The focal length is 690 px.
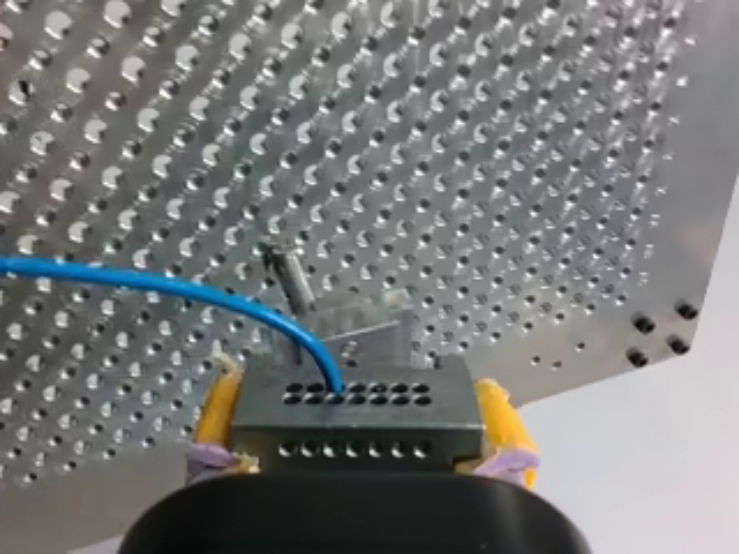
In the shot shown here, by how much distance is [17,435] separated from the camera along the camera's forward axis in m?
0.33

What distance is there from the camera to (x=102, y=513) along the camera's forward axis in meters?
0.38

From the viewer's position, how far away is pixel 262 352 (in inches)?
13.82

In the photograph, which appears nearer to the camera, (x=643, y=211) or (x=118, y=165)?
(x=118, y=165)

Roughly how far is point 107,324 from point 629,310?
297 mm

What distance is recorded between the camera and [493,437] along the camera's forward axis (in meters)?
0.12

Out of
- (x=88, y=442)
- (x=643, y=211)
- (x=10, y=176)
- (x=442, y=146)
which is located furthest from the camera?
(x=643, y=211)

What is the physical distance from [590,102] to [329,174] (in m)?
0.13

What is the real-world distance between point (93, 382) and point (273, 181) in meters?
0.13

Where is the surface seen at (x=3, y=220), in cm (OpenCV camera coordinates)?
(-14.4, -2.2, 27.1)

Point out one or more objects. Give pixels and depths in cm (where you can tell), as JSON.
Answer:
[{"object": "metal holder", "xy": [366, 331], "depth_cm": 20.9}, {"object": "thin post", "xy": [289, 278], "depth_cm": 30.7}, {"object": "blue cable", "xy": [75, 275]}]

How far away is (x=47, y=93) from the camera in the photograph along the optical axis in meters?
0.25

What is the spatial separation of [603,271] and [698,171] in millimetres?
70

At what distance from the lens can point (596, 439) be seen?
69.8cm

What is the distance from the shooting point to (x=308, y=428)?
0.360ft

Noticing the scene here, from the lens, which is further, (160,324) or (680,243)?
(680,243)

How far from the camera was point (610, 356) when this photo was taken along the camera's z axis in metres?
0.44

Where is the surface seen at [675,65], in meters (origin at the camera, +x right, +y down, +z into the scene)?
(0.142, -0.098, 0.332)
